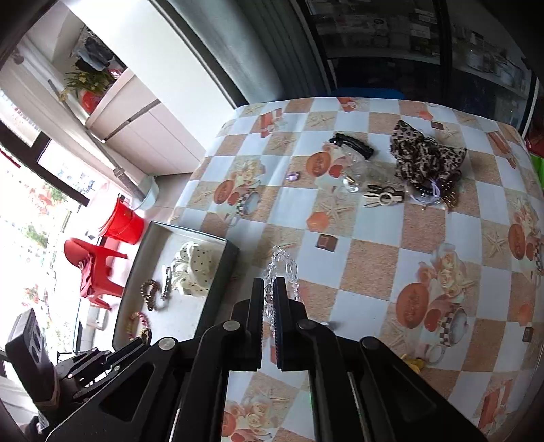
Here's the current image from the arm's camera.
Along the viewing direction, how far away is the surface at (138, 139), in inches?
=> approximately 42.0 in
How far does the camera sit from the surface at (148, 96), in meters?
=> approximately 0.686 m
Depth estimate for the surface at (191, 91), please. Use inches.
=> approximately 19.7 in
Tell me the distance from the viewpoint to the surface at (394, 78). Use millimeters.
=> approximately 518 mm
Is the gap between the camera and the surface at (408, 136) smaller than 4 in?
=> no
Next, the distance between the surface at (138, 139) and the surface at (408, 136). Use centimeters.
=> approximately 140.3 cm
